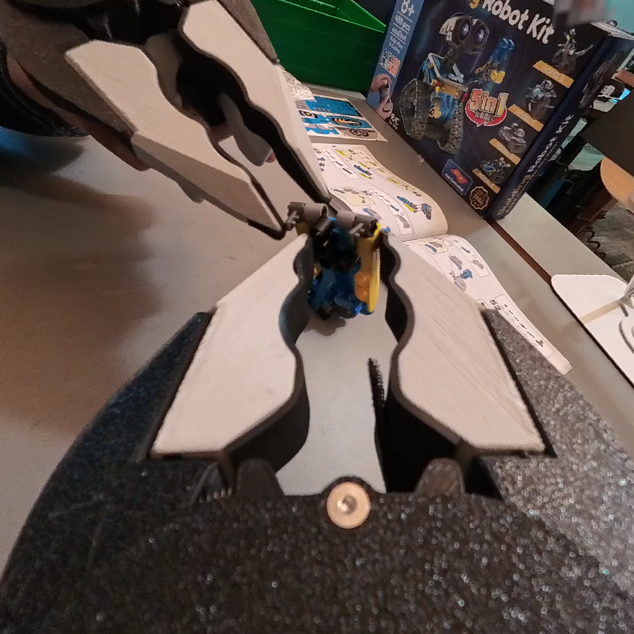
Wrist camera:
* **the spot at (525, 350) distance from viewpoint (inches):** 3
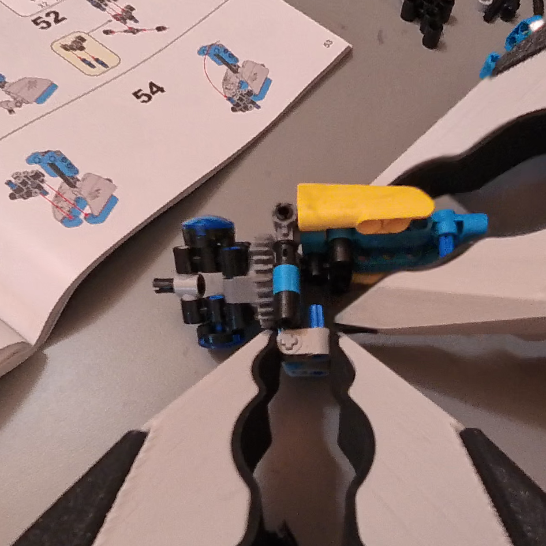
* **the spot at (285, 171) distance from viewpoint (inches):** 8
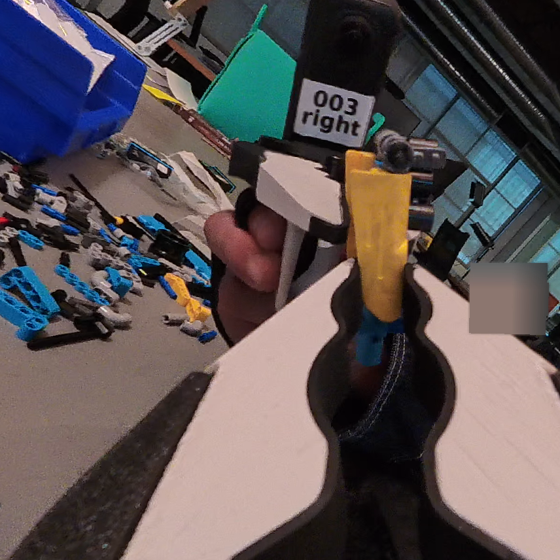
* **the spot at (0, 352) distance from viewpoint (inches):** 11
